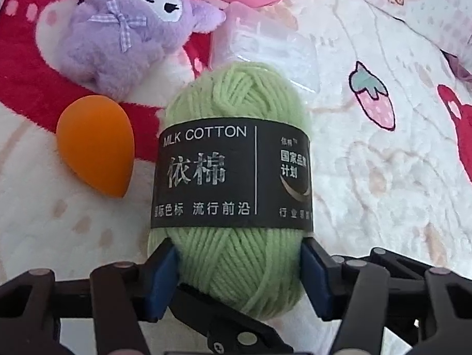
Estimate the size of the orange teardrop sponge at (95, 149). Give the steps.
Actual size ≈ 4.9 cm
Edge pixels: (95, 94), (95, 191)
Size in the image = 191 - 94 = 97 px
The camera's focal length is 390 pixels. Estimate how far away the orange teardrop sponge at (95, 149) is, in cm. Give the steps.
Depth = focal length × actual size / size in the image = 390 × 4.9 / 97 = 19.7 cm
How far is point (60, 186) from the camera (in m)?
0.186
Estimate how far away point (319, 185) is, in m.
0.293
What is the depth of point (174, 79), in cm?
25.8
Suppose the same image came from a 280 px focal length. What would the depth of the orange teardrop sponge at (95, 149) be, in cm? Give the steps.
Depth = focal length × actual size / size in the image = 280 × 4.9 / 97 = 14.1 cm
